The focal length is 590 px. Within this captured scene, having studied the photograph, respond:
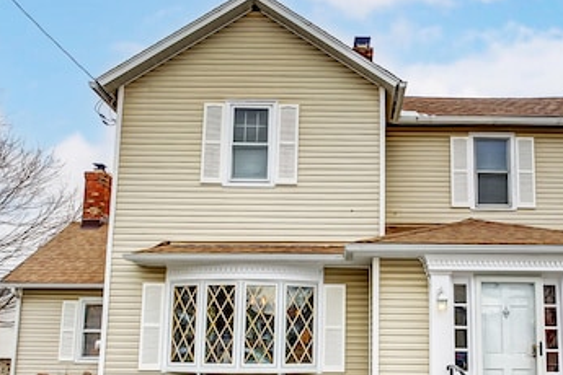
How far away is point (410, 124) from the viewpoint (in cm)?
1045

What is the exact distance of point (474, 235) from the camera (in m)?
8.21

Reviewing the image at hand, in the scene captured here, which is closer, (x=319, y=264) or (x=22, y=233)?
(x=319, y=264)

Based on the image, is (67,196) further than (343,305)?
Yes

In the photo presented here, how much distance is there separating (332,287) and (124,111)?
174 inches

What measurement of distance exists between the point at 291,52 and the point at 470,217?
4.10 metres

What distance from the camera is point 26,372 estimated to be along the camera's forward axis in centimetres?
1202

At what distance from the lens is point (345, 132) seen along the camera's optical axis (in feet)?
31.4

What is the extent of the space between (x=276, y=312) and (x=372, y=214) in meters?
2.14

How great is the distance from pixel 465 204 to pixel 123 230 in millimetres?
5681

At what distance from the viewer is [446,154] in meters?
10.3

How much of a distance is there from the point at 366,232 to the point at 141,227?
3541mm

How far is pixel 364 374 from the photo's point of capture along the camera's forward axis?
8695mm

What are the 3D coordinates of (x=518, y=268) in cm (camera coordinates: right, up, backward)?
(323, -110, -774)

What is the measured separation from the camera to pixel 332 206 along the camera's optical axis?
9.33m

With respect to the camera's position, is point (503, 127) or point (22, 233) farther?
point (22, 233)

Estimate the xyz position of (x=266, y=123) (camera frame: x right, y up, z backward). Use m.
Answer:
(-0.21, 1.04, -9.83)

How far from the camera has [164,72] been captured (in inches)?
399

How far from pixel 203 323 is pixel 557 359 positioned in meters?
5.05

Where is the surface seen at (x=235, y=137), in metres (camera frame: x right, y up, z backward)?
(-0.71, 0.79, -9.82)

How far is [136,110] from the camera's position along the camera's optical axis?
10067 millimetres
